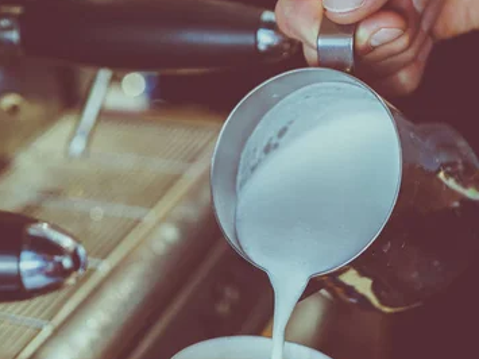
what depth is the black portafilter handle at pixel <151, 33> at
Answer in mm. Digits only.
663

